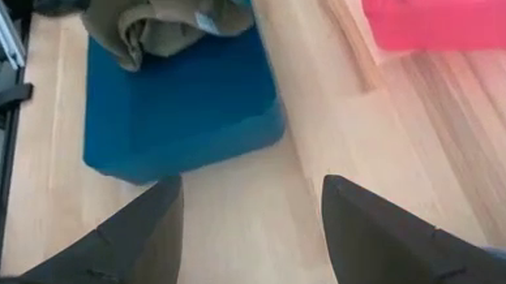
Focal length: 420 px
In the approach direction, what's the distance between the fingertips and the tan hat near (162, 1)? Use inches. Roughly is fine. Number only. 14
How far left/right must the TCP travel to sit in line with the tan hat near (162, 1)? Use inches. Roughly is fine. 3 left
